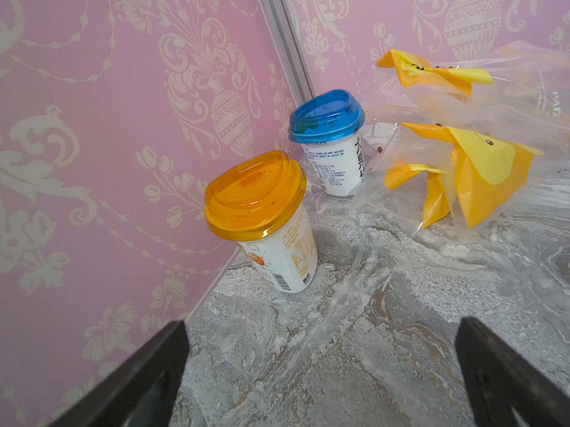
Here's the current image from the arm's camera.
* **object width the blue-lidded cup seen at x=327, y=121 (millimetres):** 80
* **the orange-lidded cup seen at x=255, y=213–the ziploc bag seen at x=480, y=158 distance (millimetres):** 190
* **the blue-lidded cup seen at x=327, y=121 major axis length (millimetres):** 115
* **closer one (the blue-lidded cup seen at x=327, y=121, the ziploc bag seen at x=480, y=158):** ziploc bag
